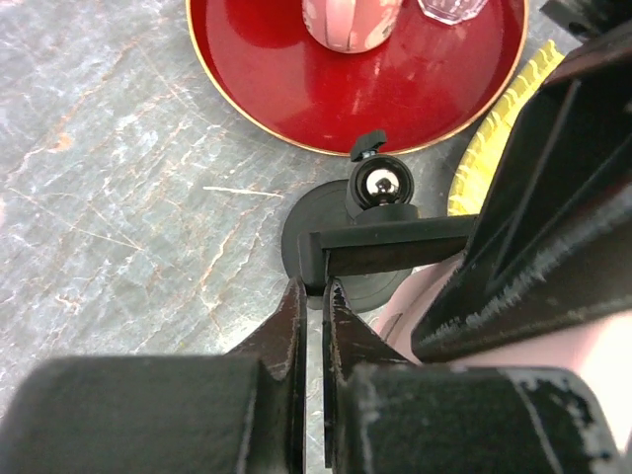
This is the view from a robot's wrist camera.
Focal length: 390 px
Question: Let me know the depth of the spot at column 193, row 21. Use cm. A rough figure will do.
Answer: About 33cm from the camera.

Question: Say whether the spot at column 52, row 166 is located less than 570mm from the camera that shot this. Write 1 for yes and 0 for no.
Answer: 1

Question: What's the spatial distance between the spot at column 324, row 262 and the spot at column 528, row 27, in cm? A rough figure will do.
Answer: Approximately 37cm.

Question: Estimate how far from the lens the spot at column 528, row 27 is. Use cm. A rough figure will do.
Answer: It's roughly 37cm from the lens.

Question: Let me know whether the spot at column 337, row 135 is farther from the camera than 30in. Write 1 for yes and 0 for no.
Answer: 0

